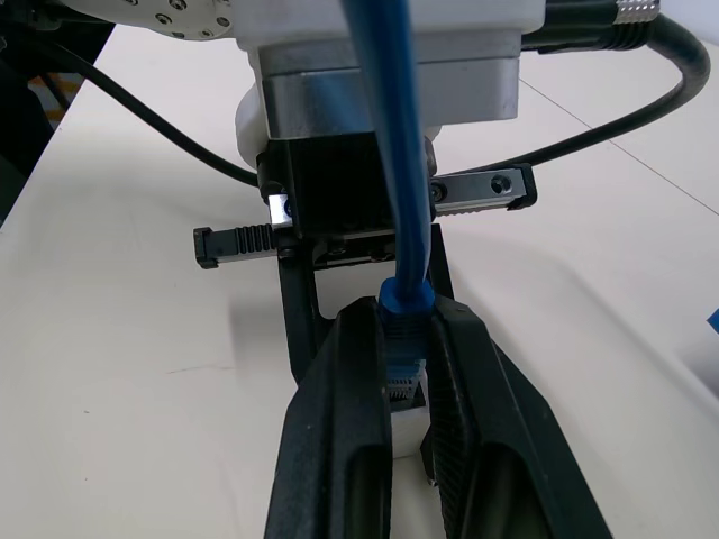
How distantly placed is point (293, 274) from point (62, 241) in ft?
0.473

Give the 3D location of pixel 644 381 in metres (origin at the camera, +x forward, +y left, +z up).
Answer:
(0.165, -0.110, -0.043)

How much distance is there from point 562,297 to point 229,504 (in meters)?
0.153

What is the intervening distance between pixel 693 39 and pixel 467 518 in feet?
0.373

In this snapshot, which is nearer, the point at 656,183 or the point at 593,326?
the point at 593,326

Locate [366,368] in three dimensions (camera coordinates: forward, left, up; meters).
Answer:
(0.069, -0.002, -0.016)

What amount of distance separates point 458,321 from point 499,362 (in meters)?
0.011

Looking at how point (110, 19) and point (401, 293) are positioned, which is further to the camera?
point (110, 19)

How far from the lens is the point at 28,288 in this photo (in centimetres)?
18.4

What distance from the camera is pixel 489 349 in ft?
0.238

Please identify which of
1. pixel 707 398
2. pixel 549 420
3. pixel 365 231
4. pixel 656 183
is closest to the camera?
pixel 549 420

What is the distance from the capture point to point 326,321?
4.93 inches

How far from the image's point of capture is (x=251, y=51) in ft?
0.228

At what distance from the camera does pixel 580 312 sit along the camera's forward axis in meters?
0.186

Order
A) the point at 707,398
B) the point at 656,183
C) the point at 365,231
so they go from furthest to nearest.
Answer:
the point at 656,183 → the point at 707,398 → the point at 365,231

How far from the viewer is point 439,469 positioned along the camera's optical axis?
0.247 ft

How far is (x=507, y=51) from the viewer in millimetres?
74

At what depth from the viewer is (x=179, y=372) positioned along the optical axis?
160 millimetres

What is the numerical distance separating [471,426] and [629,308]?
16.5 centimetres

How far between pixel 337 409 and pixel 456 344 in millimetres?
23

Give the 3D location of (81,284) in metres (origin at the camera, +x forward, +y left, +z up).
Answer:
(0.187, 0.116, -0.007)

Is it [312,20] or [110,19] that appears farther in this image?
[110,19]

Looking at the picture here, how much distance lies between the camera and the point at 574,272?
0.204 m
